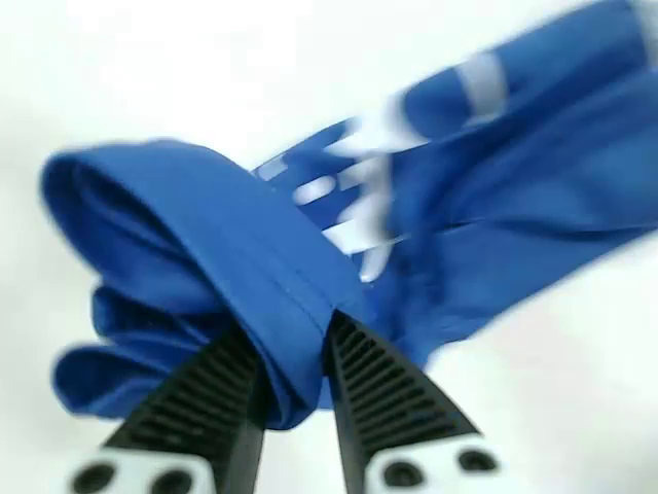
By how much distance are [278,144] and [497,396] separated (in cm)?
16.9

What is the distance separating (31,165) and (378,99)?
171 mm

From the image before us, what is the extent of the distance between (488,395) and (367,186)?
0.415ft

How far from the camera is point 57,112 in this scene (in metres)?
0.221

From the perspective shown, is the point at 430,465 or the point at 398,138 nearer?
the point at 430,465

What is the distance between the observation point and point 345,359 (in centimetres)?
10.7

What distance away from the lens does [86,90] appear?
21.8 centimetres

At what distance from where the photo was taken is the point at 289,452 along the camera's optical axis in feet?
0.838

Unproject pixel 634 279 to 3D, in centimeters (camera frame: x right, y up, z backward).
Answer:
(14.5, -1.5, -22.1)

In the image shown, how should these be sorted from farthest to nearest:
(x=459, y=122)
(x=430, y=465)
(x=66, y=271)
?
(x=66, y=271), (x=459, y=122), (x=430, y=465)

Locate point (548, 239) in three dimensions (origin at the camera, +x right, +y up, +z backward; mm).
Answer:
(96, 3, -204)

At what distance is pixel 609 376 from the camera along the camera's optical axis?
9.15 inches

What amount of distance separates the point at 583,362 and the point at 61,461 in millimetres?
290

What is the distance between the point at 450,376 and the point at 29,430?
238mm

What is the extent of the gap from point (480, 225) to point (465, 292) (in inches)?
1.19

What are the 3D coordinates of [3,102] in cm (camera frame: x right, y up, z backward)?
(-15.5, 6.9, -22.1)

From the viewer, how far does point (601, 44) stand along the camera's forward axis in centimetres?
18.5

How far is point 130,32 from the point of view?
21.0cm

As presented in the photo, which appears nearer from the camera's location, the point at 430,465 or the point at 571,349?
the point at 430,465

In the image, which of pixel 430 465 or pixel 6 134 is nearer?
pixel 430 465

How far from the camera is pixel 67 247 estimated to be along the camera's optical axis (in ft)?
0.778

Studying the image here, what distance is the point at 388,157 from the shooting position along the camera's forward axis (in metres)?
0.209

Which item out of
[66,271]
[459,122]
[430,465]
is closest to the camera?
[430,465]
